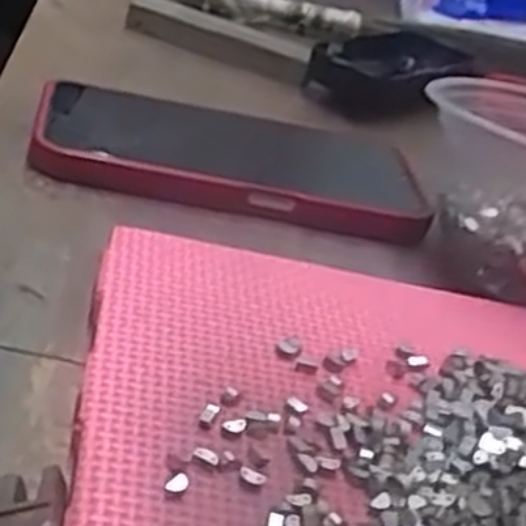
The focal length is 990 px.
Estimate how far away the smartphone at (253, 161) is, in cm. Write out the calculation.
Opposite edges: (32, 126), (430, 204)
Actual size across the view: about 17.6 cm
Size in pixels = sqrt((430 - 32)^2 + (204 - 126)^2) = 406 px
Depth = focal length * actual size / size in pixels = 990 * 17.6 / 406 = 42.9 cm
